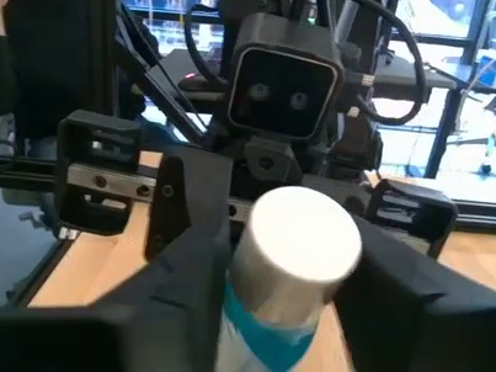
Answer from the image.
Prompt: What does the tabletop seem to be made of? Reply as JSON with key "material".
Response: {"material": "wood"}

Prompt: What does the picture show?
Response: A gripper's dark, blurry jaws are around a white and teal cylindrical object, with black robotic equipment and a wooden surface behind it.

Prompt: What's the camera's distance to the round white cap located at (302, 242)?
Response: 8.0 centimetres.

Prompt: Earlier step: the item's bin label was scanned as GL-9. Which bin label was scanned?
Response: GL-9

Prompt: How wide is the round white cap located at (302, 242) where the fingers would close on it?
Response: 2.2 centimetres.

